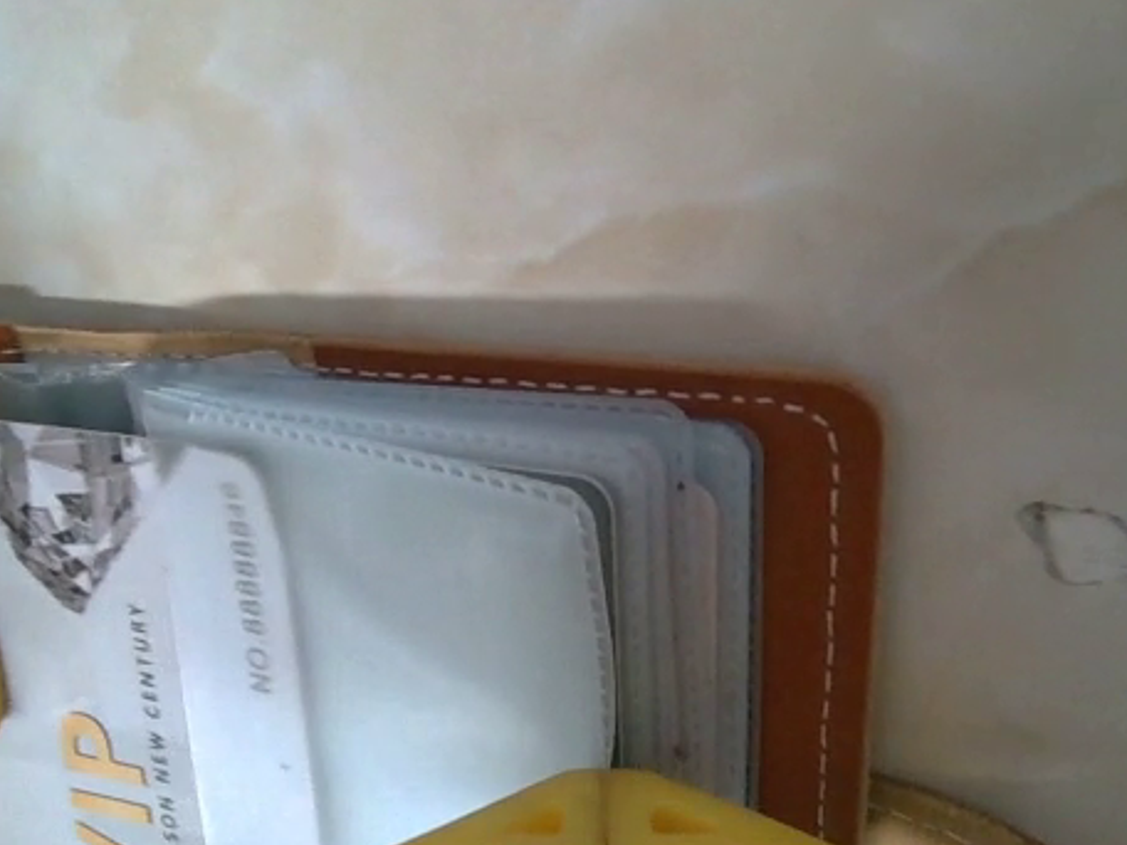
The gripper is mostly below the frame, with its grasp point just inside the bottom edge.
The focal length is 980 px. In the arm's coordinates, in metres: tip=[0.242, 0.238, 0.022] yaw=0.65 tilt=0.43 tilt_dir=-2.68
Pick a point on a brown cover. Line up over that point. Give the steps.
Brown cover: pixel (816, 428)
Going straight down, the gripper lands at: (663, 737)
Offset right in the picture: about 0.014 m
Offset up in the picture: about 0.038 m
Picture right, in the arm's axes = (cos(yaw), sin(yaw)) = (cos(0.65), sin(0.65)) = (0.796, 0.605)
Picture up, in the arm's axes = (-sin(yaw), cos(yaw)) = (-0.605, 0.796)
Move = offset right * picture right + offset up * picture up = 0.014 * (0.796, 0.605) + 0.038 * (-0.605, 0.796) = (-0.012, 0.039) m
New position = tip + move = (0.242, 0.238) + (-0.012, 0.039) = (0.230, 0.277) m
Distance to move = sqrt((-0.012)^2 + 0.039^2) = 0.041 m
Lined up before moving (within 0.02 m)? 0.041 >= 0.02, so no
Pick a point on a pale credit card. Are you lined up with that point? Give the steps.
Pale credit card: pixel (142, 786)
Going straight down, the gripper lands at: (663, 737)
Offset right in the picture: about -0.060 m
Offset up in the picture: about -0.013 m
Picture right, in the arm's axes = (cos(yaw), sin(yaw)) = (cos(0.65), sin(0.65)) = (0.796, 0.605)
Picture up, in the arm's axes = (-sin(yaw), cos(yaw)) = (-0.605, 0.796)
Move = offset right * picture right + offset up * picture up = -0.060 * (0.796, 0.605) + (-0.013) * (-0.605, 0.796) = (-0.040, -0.047) m
New position = tip + move = (0.242, 0.238) + (-0.040, -0.047) = (0.202, 0.191) m
Distance to move = sqrt((-0.040)^2 + (-0.047)^2) = 0.062 m
Lined up (within 0.02 m)? 0.062 >= 0.02, so no
